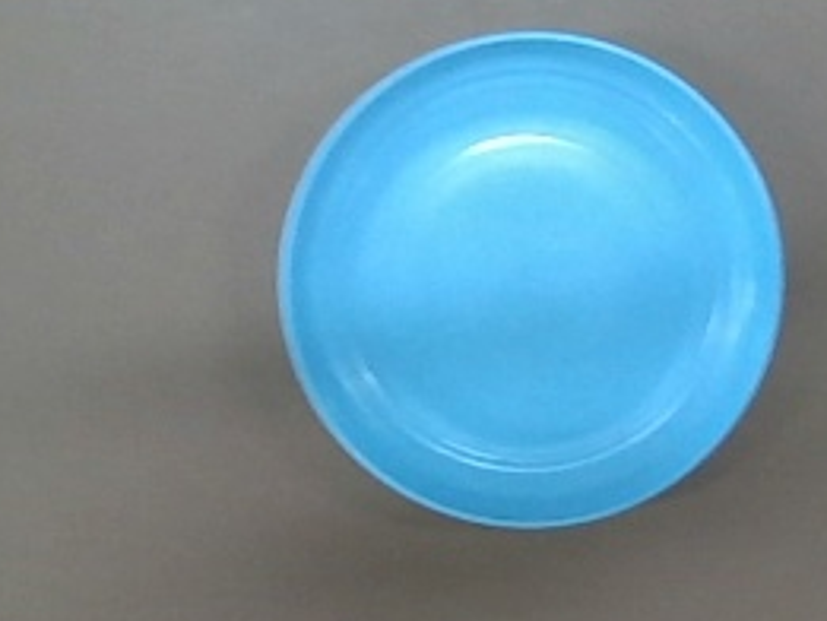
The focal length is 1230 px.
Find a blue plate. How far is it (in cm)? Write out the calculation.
Position in the image: (530, 248)
Edge pixels: (306, 392), (754, 168)
Size in the image = √((754 - 306)² + (392 - 168)²) = 501 px
Actual size ≈ 19.6 cm
Depth = focal length · actual size / size in the image = 1230 · 19.6 / 501 = 48.1 cm
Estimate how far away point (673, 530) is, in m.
0.537
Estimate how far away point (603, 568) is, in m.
0.541
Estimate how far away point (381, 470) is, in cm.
50.5
